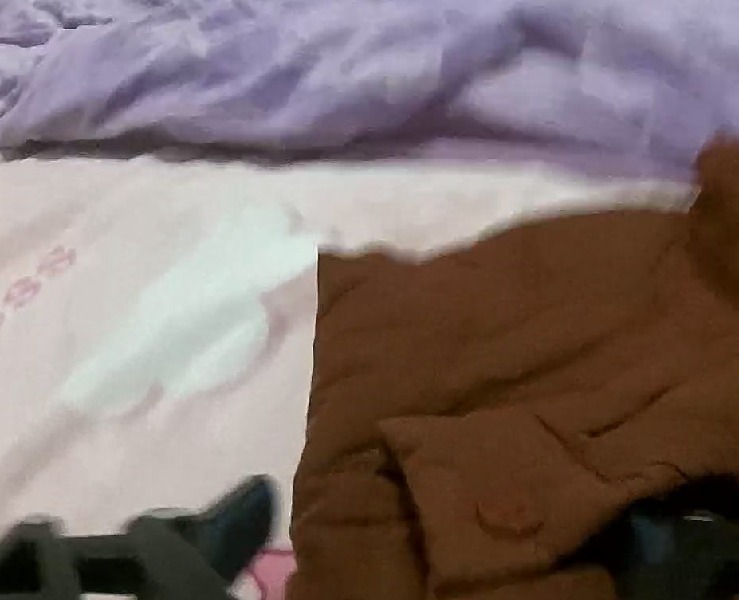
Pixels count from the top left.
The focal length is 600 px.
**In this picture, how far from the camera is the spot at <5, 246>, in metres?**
0.331

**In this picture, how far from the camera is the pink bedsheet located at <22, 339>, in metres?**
0.271

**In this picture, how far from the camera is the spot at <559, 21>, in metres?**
0.346

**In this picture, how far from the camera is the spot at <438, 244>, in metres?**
0.293

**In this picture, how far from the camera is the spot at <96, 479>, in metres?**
0.213

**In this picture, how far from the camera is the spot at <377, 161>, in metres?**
0.358

